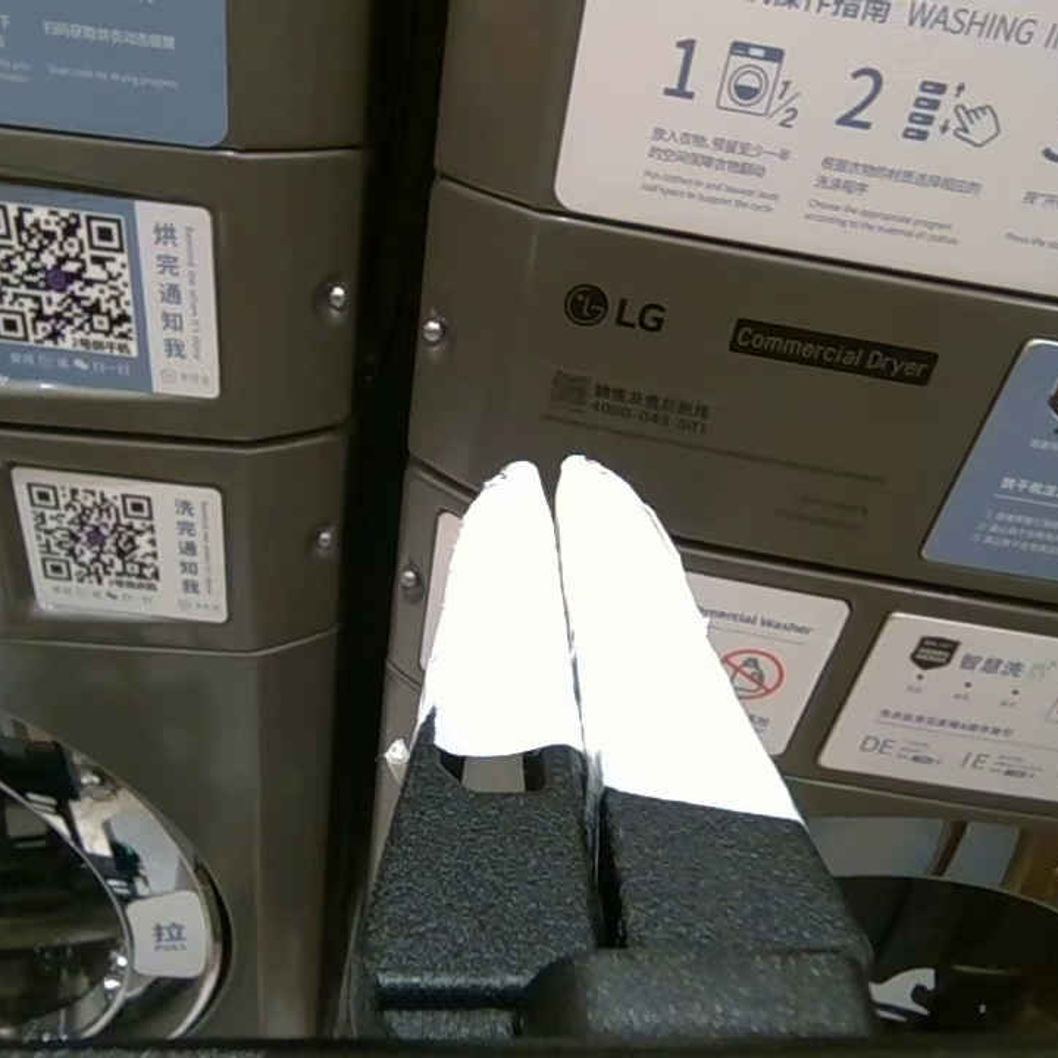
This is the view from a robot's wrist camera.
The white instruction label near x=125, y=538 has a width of 9.8 cm.
